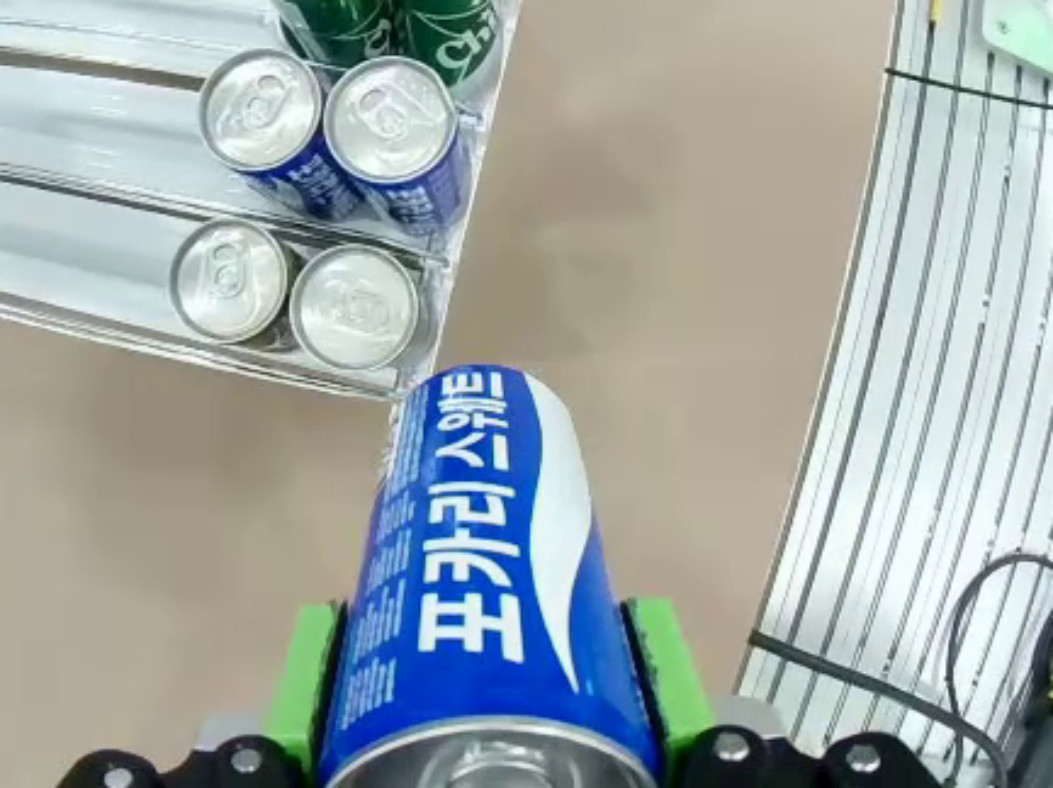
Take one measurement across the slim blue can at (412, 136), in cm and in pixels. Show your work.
Physical size ≈ 4.9 cm
Edge pixels: (358, 183), (453, 103)
Size in the image = sqrt((453 - 358)^2 + (183 - 103)^2) = 124 px
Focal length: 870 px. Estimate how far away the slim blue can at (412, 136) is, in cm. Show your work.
Distance = focal length * physical size / size in the image = 870 * 4.9 / 124 = 34.4 cm
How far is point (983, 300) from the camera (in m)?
0.605
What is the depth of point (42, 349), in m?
0.472
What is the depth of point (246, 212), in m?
0.463
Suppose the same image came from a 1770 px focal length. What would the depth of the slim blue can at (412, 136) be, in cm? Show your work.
Distance = focal length * physical size / size in the image = 1770 * 4.9 / 124 = 69.9 cm
